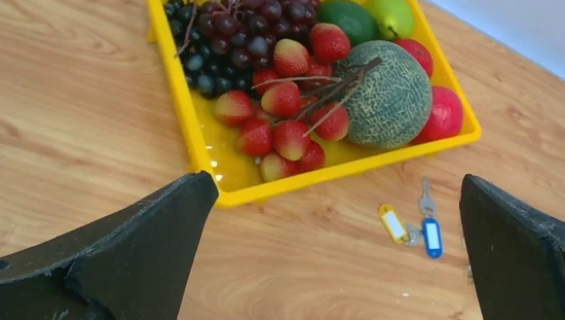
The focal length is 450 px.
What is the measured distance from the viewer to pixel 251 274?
428 mm

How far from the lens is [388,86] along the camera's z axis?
434 mm

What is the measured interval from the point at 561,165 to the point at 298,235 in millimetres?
517

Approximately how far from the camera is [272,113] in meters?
0.43

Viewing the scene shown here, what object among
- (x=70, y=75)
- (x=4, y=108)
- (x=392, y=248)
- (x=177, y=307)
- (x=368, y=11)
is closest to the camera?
(x=177, y=307)

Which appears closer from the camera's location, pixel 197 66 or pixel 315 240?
pixel 197 66

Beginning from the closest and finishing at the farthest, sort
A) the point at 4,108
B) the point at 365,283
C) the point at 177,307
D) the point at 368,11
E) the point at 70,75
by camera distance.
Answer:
the point at 177,307 → the point at 4,108 → the point at 70,75 → the point at 365,283 → the point at 368,11

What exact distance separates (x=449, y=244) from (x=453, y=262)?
0.02m

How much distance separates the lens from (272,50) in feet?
1.46

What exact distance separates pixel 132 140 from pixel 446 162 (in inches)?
15.66

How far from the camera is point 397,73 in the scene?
0.44 meters

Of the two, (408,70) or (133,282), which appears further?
(408,70)

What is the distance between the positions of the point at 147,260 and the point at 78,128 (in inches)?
13.66

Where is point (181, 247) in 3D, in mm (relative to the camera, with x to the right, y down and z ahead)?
(-28, 24, 132)

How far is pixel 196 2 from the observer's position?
1.448 ft

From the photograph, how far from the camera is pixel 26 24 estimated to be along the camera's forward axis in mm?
433

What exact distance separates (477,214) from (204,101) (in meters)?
0.38

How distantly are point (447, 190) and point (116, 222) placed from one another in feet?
1.75

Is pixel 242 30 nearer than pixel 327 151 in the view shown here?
Yes

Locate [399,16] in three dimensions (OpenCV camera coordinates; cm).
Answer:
(15.1, -18.4, 55.0)

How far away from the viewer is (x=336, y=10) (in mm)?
531

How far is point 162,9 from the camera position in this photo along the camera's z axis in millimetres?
426

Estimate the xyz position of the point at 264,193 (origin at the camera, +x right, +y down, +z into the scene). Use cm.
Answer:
(-1.4, 2.9, 39.4)
